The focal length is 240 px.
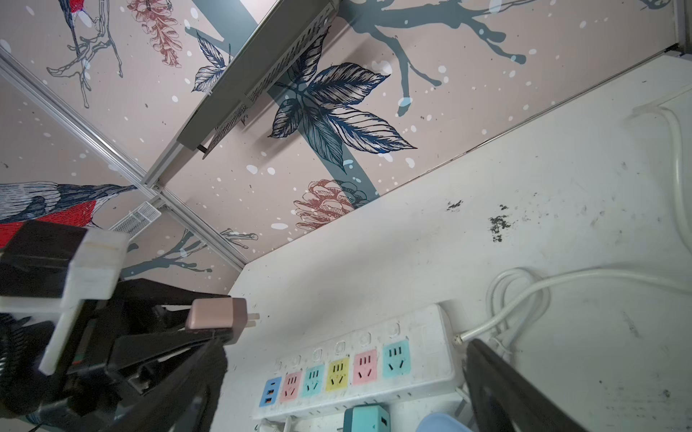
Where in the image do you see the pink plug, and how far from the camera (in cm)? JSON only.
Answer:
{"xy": [217, 316], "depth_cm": 21.3}

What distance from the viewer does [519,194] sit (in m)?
0.358

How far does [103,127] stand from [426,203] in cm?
95.6

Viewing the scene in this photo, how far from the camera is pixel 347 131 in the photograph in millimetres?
595

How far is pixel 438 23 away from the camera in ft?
1.439

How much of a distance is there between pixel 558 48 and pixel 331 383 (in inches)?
24.25

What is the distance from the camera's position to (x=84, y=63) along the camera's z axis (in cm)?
63.3

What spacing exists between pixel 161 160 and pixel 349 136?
22.12 inches

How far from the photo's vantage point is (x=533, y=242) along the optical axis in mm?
296

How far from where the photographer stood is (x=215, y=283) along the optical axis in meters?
0.887

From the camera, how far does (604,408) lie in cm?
17.9

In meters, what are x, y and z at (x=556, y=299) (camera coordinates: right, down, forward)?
(0.211, 0.081, 0.242)

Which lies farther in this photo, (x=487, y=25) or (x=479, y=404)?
(x=487, y=25)

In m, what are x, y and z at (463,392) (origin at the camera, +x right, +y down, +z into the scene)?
(0.113, 0.161, 0.231)

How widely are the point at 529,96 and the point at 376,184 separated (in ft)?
1.169

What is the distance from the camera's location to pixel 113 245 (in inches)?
5.88

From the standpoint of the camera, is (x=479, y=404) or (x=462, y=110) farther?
(x=462, y=110)

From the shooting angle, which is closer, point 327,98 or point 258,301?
point 327,98
